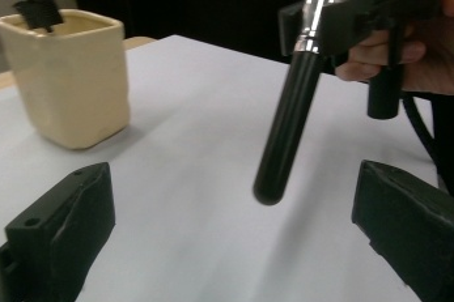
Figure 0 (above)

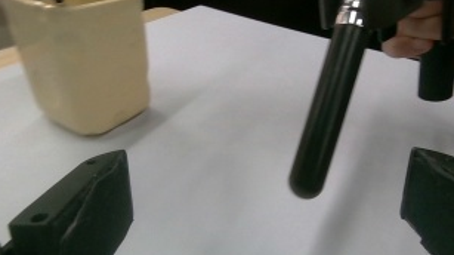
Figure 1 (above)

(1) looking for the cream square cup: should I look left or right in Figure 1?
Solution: Left.
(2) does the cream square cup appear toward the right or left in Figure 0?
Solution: Left.
